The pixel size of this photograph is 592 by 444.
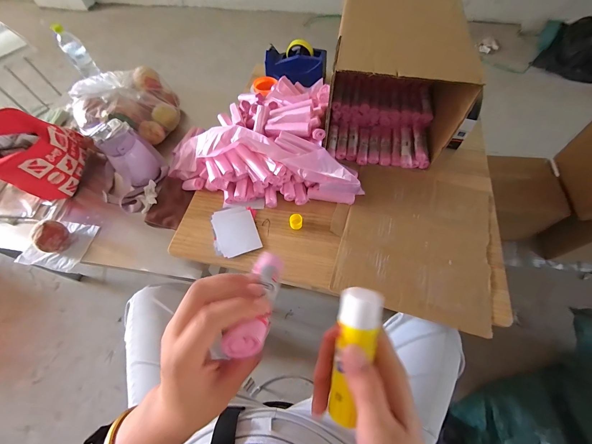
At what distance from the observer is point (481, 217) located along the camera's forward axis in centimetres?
66.3

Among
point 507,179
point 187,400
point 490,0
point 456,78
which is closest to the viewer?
point 187,400

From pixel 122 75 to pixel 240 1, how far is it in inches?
70.17

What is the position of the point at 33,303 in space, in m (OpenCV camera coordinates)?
(-1.155, 0.360, 1.174)

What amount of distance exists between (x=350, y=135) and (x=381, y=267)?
0.385m

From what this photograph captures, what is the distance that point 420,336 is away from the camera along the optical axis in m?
0.548

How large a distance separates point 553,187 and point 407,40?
918 millimetres

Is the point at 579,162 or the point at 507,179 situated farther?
the point at 507,179

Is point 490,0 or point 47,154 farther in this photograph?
point 490,0

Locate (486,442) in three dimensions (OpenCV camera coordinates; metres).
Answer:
(0.553, 0.640, 0.774)

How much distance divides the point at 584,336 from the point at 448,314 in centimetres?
62.0

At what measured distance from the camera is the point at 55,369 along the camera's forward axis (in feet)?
3.471

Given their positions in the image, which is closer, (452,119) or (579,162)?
(452,119)

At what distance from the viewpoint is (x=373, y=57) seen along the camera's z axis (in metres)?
0.555

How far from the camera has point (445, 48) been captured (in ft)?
1.776

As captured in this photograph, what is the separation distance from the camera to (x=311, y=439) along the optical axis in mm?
360

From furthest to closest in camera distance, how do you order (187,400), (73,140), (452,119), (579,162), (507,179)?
(507,179), (579,162), (73,140), (452,119), (187,400)

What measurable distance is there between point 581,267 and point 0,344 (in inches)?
94.84

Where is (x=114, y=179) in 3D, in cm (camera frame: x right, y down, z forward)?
(-56.5, -13.1, 83.0)

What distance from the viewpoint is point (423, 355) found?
20.03 inches

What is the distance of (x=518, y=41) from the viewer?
1.766m

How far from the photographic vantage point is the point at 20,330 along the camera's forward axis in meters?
1.127

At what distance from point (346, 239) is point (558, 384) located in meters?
0.830
